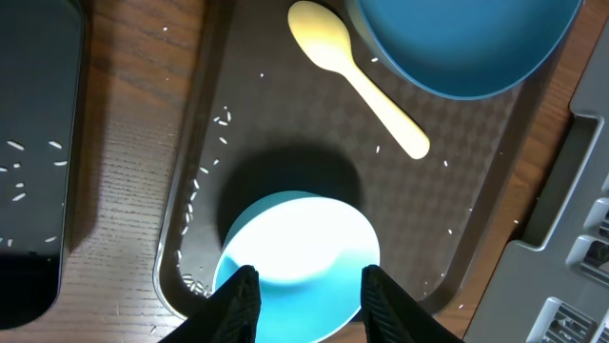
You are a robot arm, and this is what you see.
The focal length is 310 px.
How far away from the viewer does the spoon @ [318, 28] sit (m)? Digits only.
Answer:
0.208
Would the light blue cup @ [309, 253] remain out ahead of the end effector after it moves 0.06 m forward?
Answer:
Yes.
how far to strafe and how far to raise or lower to aim at the spoon @ [318, 28]
Answer in m. Digits only. Count right and up as positive.
Answer:
(0.008, 0.068)
